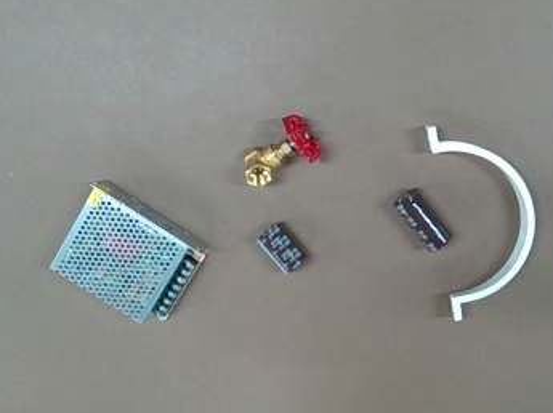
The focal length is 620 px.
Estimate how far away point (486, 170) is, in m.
0.625
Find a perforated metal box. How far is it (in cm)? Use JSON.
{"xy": [122, 253], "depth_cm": 62.2}
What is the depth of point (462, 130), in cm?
61.9
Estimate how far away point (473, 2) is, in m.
0.595
